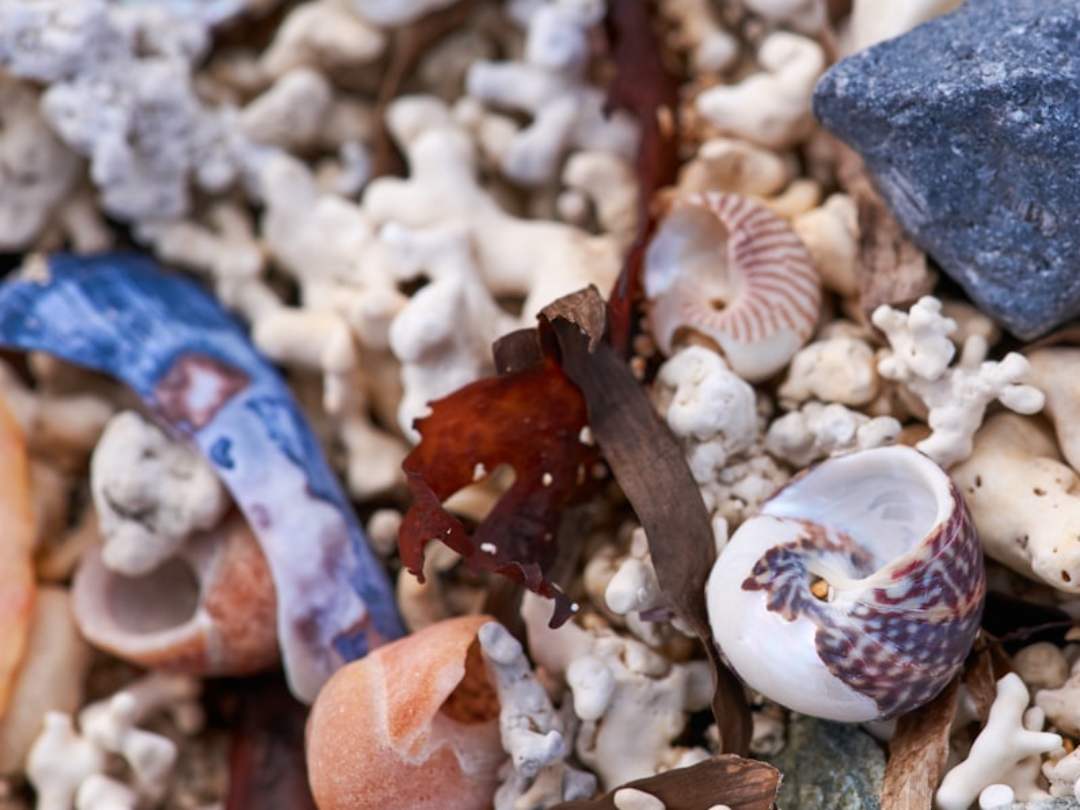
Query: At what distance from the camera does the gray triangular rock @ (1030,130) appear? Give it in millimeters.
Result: Along the camera's viewing axis, the gray triangular rock @ (1030,130) is 93 millimeters out.
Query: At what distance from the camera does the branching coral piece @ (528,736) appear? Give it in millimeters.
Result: Along the camera's viewing axis, the branching coral piece @ (528,736) is 93 millimeters out.
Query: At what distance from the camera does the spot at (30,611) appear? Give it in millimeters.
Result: Along the camera's viewing axis, the spot at (30,611) is 105 millimeters out.
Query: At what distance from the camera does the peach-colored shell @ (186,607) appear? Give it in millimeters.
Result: Along the camera's viewing axis, the peach-colored shell @ (186,607) is 109 millimeters out.
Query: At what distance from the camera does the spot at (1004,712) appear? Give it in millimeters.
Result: Along the camera's viewing axis, the spot at (1004,712) is 91 millimeters out.
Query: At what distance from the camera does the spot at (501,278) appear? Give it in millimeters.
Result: Along the camera's viewing axis, the spot at (501,278) is 107 millimeters out.
